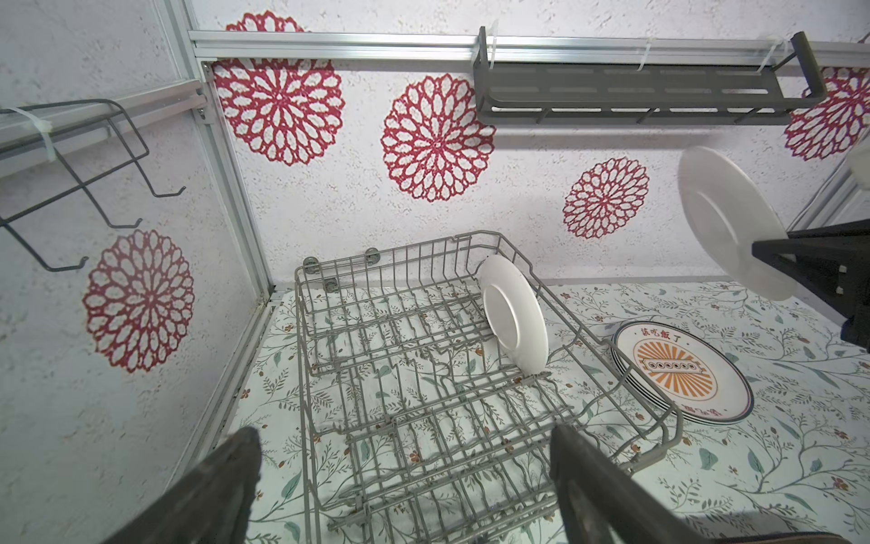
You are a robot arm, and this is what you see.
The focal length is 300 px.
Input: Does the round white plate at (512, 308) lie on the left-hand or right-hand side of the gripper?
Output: For the round white plate at (512, 308), it's right.
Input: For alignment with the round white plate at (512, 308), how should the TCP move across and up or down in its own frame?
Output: Move the gripper 14.9 centimeters right and 15.1 centimeters down.
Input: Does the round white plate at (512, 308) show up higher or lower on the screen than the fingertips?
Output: In the image, the round white plate at (512, 308) appears higher than the fingertips.
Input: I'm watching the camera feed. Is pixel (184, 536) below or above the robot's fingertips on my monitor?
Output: In the photo, pixel (184, 536) is below the robot's fingertips.
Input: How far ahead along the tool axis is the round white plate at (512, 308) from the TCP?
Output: Something like 29.8 centimeters.
